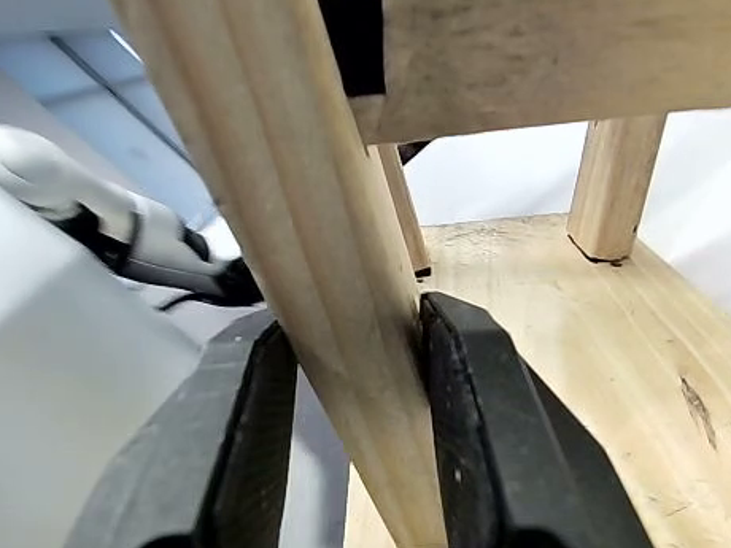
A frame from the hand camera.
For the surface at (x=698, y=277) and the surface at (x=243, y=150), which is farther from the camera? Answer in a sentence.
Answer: Between the surface at (x=698, y=277) and the surface at (x=243, y=150), the greater distance from the camera belongs to the surface at (x=698, y=277).
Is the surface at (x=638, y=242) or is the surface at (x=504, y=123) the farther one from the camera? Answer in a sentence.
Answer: Between the surface at (x=638, y=242) and the surface at (x=504, y=123), the object deeper in the scene is the surface at (x=638, y=242).
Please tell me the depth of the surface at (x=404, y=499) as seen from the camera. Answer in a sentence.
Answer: Looking through the camera, the surface at (x=404, y=499) is about 4.5 inches away.
